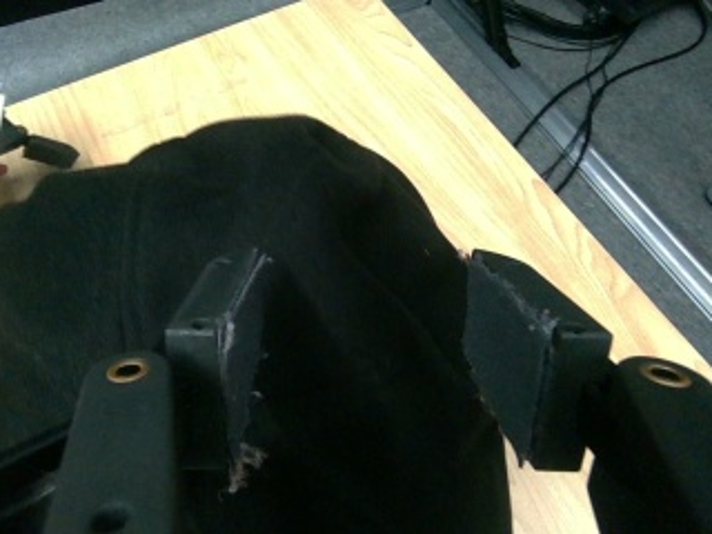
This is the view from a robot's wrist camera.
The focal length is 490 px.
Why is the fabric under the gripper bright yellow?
The fabric isn't bright yellow; it's very dark, close to black.
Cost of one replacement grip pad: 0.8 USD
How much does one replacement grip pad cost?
0.8 USD
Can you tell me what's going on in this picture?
A robot gripper's two dark jaws are held over a piece of dark fabric spread on a table with a wood-grain top.
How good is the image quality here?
Somewhat soft and grainy
I want to know how far the grey floor rail at 666,243 is from the camera.
1.212 m
